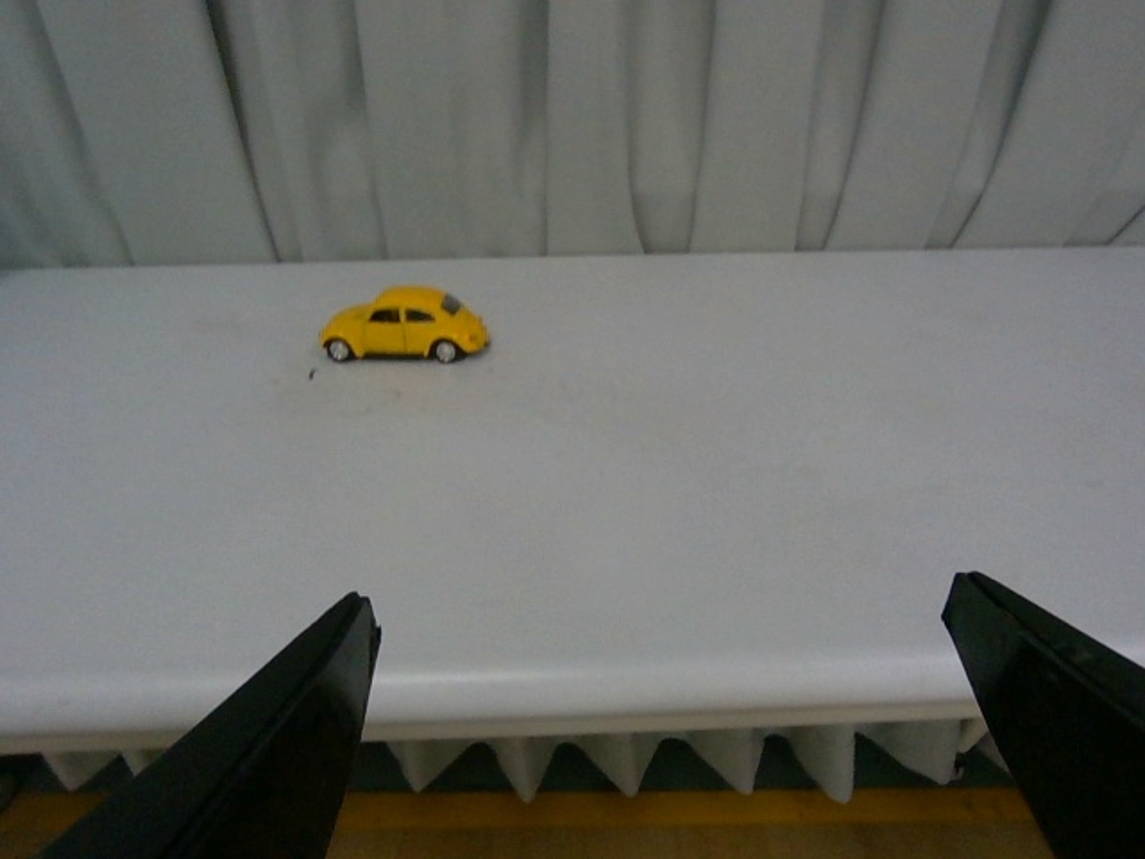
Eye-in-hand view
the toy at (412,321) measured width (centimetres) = 5.1
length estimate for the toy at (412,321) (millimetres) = 110
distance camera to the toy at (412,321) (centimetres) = 51.0
